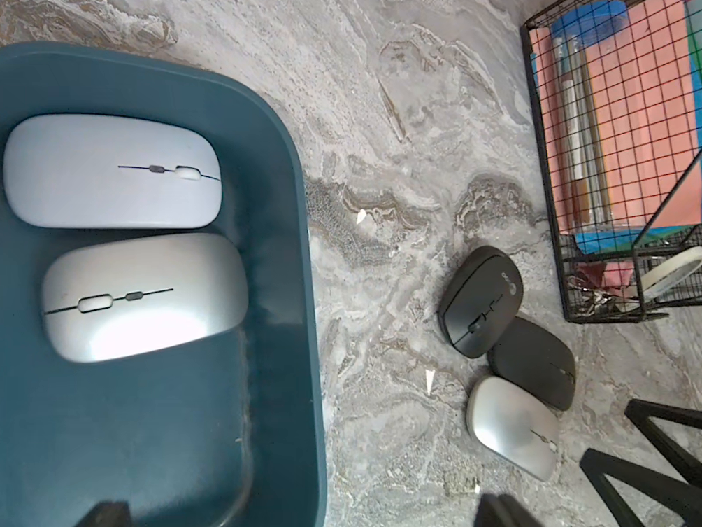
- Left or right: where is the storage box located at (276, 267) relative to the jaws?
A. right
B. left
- B
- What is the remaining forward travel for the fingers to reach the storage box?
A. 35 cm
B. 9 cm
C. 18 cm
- C
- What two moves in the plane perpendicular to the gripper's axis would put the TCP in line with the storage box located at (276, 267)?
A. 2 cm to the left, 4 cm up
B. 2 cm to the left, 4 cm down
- B
